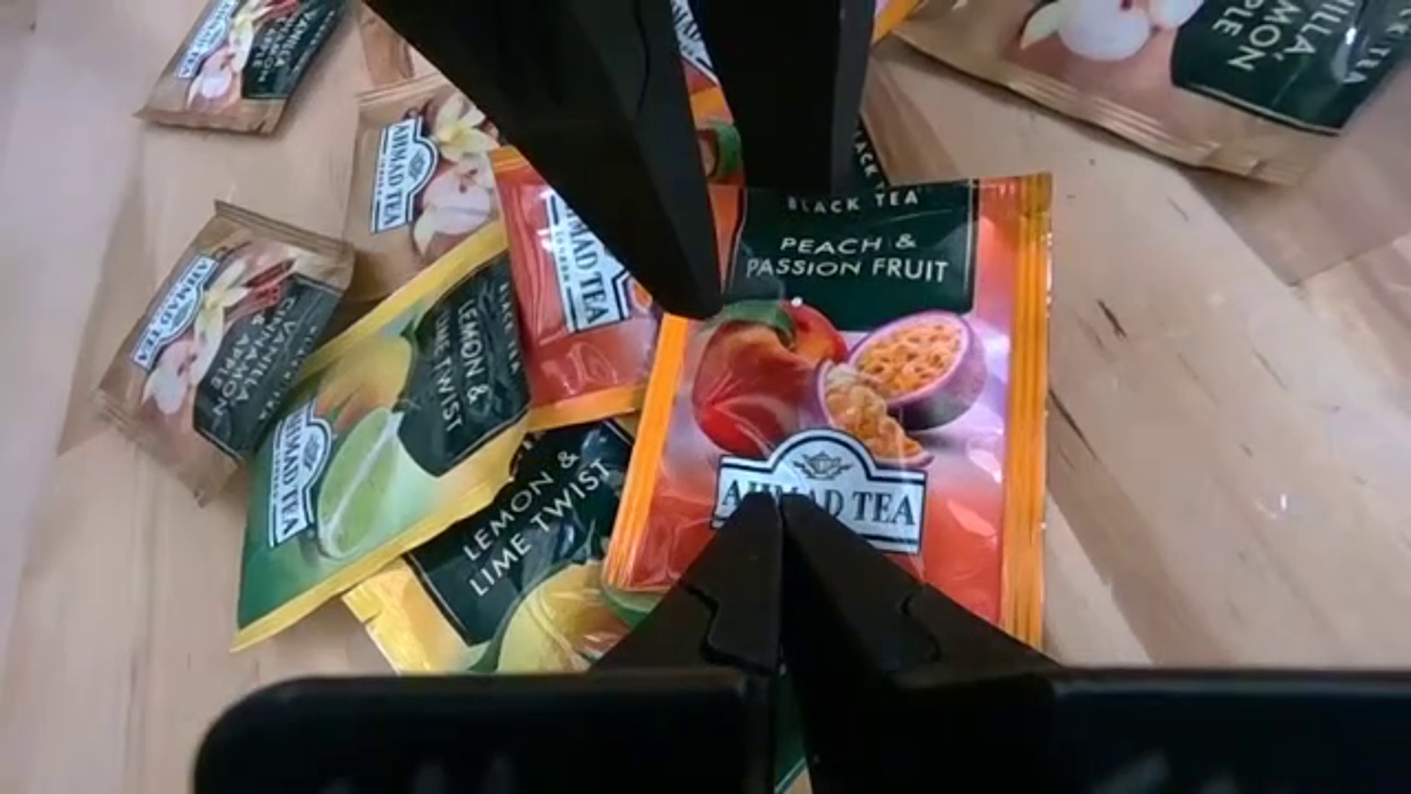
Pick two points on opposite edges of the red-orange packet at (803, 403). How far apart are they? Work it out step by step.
Real size ≈ 6.2 cm
Opposite edges: (646, 400), (1041, 410)
Size in the image = √((1041 - 646)² + (410 - 400)²) = 395 px
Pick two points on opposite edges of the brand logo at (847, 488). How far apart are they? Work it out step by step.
Real size ≈ 3.2 cm
Opposite edges: (720, 470), (925, 500)
Size in the image = √((925 - 720)² + (500 - 470)²) = 207 px
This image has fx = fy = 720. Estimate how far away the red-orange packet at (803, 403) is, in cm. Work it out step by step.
Distance = focal length × real size / size in the image = 720 × 6.2 / 395 = 11.3 cm
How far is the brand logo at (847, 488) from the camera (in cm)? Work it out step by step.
Distance = focal length × real size / size in the image = 720 × 3.2 / 207 = 11.1 cm
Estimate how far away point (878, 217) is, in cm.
12.2
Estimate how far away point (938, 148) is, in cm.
12.9
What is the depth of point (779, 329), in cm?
12.1
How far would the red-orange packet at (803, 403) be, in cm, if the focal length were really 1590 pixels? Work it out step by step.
Distance = focal length × real size / size in the image = 1590 × 6.2 / 395 = 25.0 cm
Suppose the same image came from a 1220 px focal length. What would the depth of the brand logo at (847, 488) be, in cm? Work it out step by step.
Distance = focal length × real size / size in the image = 1220 × 3.2 / 207 = 18.9 cm
